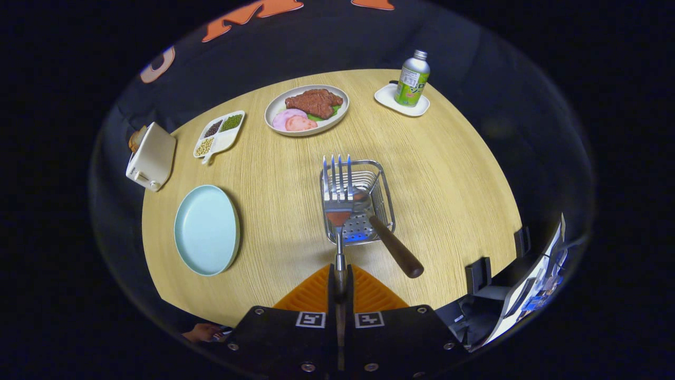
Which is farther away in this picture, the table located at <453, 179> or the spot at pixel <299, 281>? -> The table located at <453, 179> is further away.
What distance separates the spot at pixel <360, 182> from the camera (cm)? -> 25.9 cm, roughly.
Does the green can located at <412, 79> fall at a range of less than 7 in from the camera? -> no
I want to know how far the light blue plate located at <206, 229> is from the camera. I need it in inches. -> It's roughly 10.3 in from the lens.
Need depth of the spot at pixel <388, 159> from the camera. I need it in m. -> Approximately 0.301 m.
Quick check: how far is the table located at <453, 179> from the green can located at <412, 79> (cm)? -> Approximately 25.2 cm.
